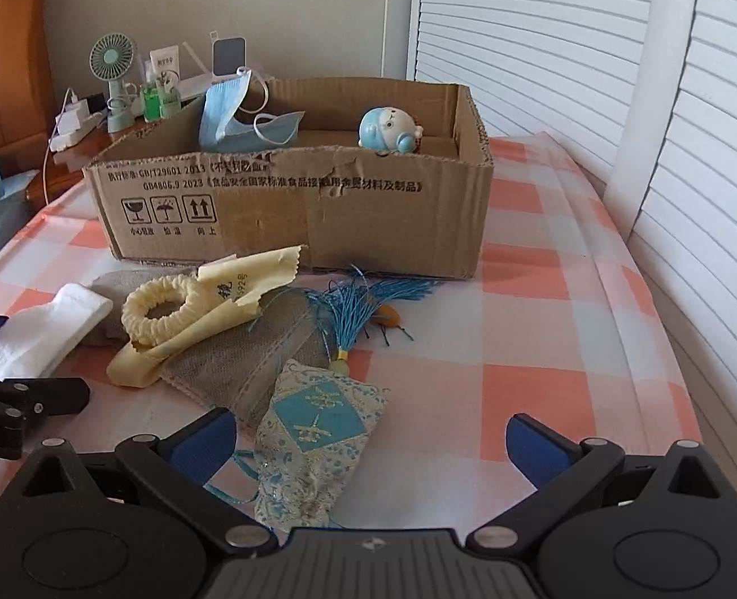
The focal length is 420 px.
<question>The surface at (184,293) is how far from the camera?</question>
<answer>~8.1 inches</answer>
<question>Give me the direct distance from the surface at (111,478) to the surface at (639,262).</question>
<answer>~16.7 inches</answer>
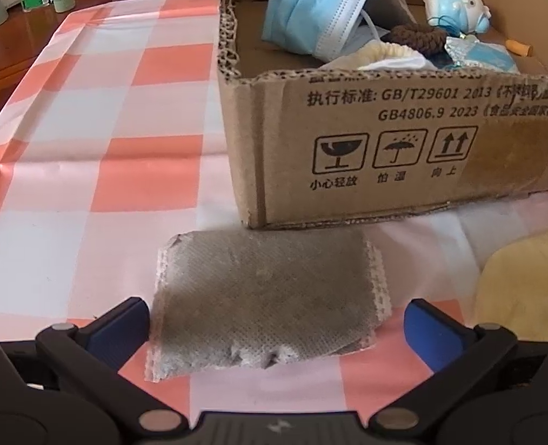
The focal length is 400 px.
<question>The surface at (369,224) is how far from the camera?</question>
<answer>~7.1 inches</answer>
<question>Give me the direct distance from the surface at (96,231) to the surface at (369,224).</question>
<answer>~5.0 inches</answer>
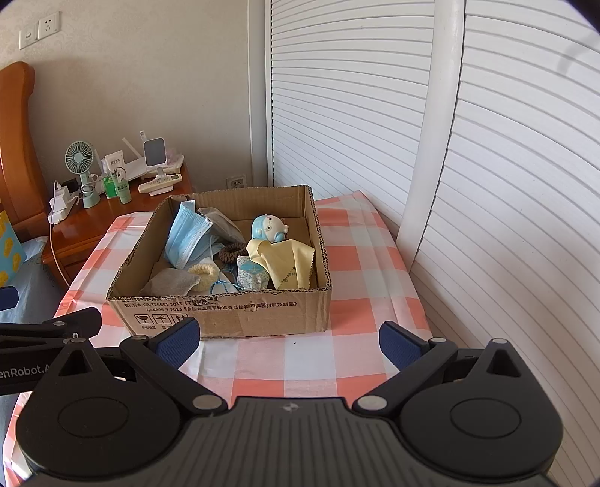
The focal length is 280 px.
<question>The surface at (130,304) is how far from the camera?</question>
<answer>~10.5 inches</answer>
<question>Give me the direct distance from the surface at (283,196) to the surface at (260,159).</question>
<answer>~27.0 inches</answer>
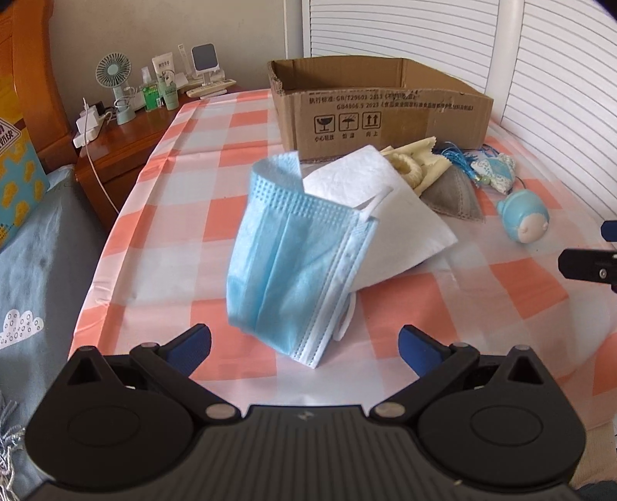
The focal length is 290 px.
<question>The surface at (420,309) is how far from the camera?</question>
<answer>~6.7 inches</answer>
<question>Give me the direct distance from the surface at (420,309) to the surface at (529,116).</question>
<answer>~18.8 inches</answer>
